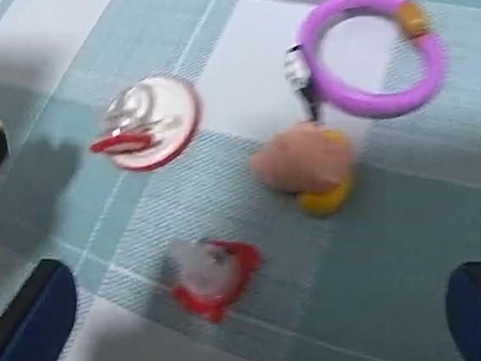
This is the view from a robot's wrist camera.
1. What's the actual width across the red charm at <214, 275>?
2.3 centimeters.
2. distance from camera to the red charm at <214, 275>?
15.2 centimeters.
